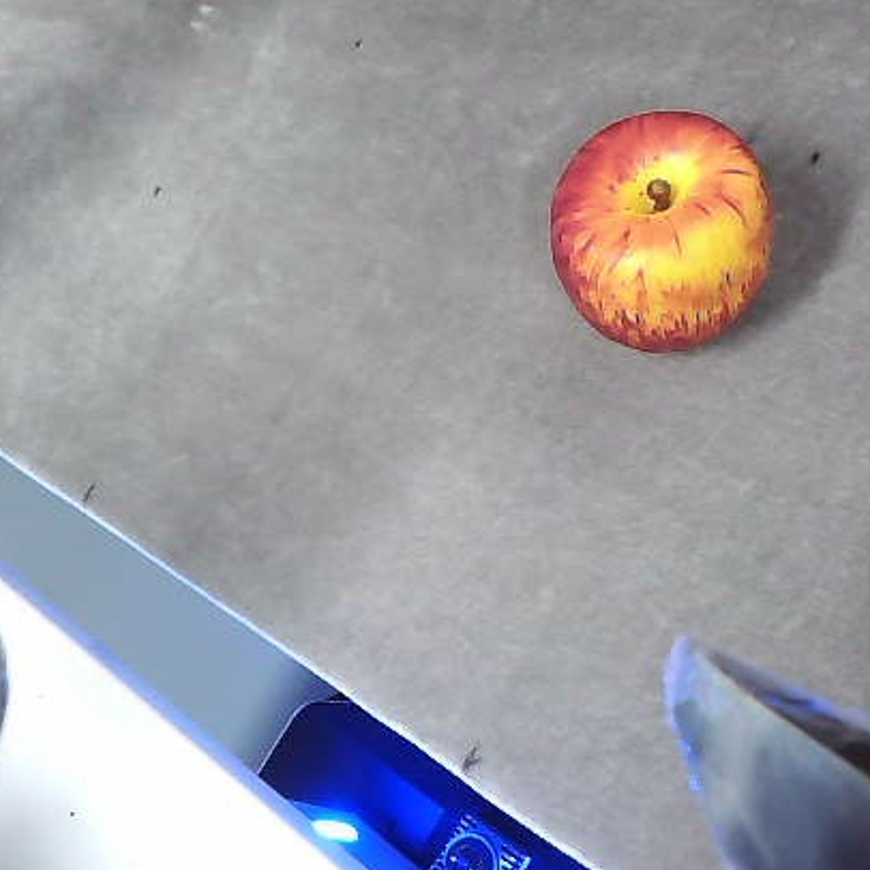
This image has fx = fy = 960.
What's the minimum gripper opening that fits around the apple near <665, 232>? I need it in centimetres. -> 6.7 cm.
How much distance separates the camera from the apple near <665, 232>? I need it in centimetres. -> 29.7 cm.
